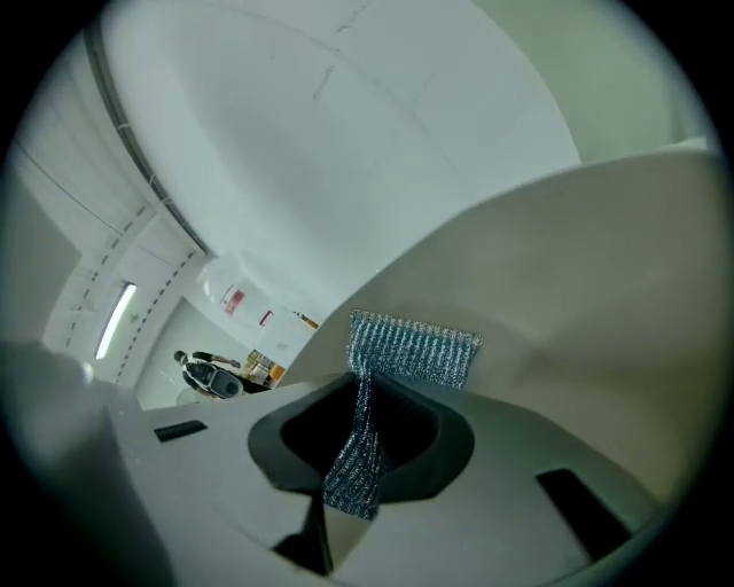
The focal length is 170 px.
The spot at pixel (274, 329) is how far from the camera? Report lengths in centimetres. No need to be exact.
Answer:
About 94 centimetres
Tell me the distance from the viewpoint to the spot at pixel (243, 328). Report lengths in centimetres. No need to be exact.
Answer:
About 95 centimetres
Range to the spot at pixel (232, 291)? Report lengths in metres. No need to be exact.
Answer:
About 0.86 metres
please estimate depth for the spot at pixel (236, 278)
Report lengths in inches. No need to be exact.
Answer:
About 36 inches
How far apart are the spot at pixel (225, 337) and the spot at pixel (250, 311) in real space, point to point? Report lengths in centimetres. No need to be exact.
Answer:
About 305 centimetres
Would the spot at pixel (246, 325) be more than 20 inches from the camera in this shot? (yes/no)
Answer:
Yes
